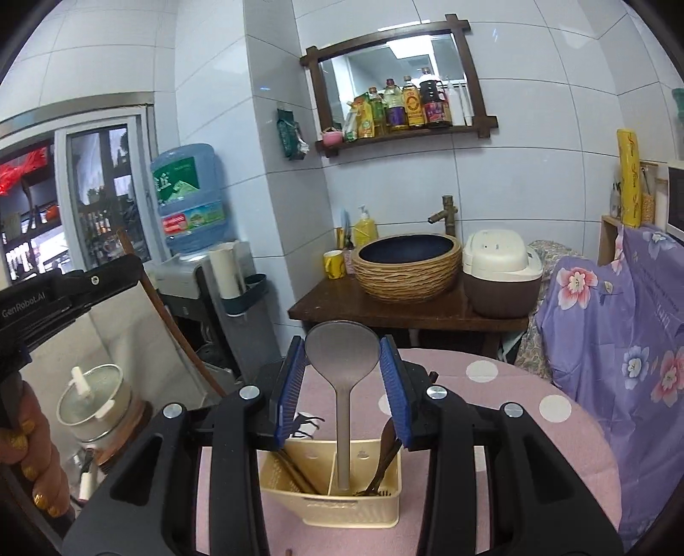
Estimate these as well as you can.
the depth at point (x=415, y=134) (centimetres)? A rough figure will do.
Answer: 86 cm
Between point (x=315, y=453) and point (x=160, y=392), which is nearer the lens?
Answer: point (x=315, y=453)
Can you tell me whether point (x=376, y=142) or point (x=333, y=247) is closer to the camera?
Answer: point (x=376, y=142)
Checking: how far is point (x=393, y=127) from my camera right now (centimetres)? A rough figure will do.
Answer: 87 cm
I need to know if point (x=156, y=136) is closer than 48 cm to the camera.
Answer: no
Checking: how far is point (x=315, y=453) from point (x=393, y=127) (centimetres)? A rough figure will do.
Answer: 101 cm
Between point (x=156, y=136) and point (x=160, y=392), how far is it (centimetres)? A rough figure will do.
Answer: 112 cm
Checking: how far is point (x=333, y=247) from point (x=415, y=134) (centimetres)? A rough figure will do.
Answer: 63 cm
